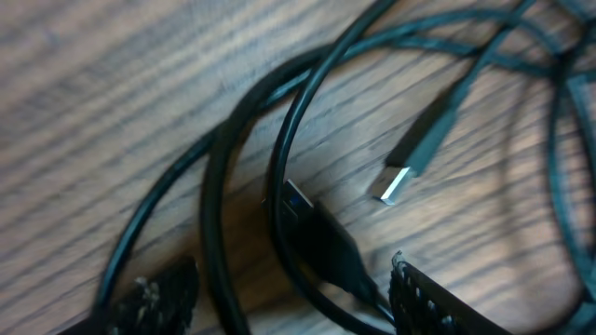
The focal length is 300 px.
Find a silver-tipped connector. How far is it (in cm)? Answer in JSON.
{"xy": [389, 182], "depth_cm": 10.4}
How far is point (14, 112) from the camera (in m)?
0.095
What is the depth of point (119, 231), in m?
0.097
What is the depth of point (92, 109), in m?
0.098
